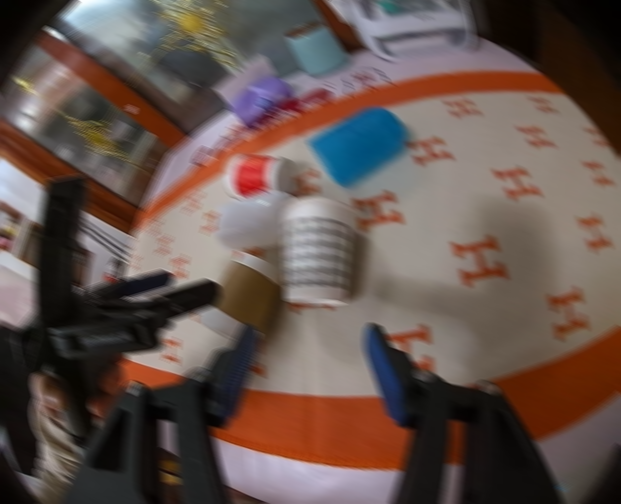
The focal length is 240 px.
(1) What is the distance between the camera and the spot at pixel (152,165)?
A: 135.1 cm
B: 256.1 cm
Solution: A
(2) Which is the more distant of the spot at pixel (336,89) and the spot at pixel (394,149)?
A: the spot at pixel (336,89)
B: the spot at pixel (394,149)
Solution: A
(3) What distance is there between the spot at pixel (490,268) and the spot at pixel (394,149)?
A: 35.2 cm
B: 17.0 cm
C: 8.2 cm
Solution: B
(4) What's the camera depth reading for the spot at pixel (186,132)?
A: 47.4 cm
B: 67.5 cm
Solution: B
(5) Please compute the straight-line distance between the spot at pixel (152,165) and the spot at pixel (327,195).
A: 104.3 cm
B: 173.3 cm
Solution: B
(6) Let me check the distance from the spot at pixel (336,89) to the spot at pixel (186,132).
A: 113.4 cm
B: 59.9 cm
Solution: B
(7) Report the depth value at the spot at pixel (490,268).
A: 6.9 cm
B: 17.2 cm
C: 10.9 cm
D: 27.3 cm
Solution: B
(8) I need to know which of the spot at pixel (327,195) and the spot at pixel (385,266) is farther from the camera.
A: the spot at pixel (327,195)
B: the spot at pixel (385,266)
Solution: A
